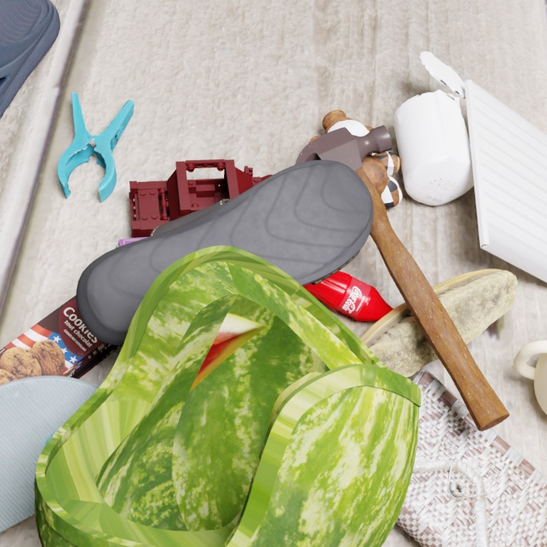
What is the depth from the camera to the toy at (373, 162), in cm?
77.8
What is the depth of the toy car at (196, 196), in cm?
71.9
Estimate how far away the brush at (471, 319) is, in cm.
69.7
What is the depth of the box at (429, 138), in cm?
80.2
